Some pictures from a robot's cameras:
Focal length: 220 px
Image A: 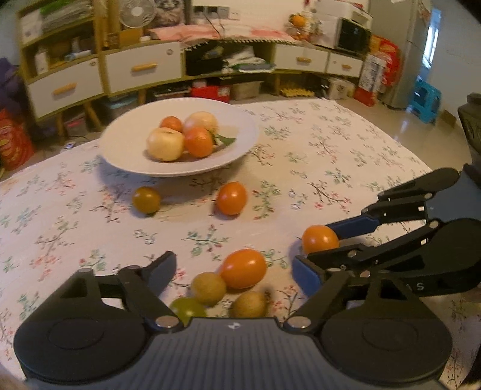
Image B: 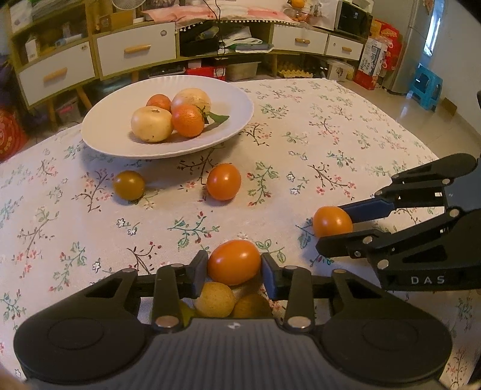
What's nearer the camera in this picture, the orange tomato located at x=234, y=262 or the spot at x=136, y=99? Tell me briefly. I'd say the orange tomato located at x=234, y=262.
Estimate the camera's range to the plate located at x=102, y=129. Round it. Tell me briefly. The camera is 22 cm from the plate located at x=102, y=129.
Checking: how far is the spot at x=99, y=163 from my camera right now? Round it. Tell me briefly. 22 cm or so.
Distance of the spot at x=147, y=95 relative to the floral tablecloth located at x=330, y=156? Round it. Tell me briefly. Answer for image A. About 104 cm, straight-line.
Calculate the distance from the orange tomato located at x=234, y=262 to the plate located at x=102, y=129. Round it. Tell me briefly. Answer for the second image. Looks like 22 cm.
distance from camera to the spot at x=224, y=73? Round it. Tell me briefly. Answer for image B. Close to 105 cm.
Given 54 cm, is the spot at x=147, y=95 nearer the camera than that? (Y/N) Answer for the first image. N
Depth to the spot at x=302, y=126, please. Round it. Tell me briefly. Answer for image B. Around 29 cm.
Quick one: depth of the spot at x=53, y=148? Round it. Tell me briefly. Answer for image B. Estimated at 24 cm.
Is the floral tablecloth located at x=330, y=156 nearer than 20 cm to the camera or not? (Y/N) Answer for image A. N
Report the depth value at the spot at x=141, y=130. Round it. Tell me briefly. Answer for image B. Somewhere near 22 cm.
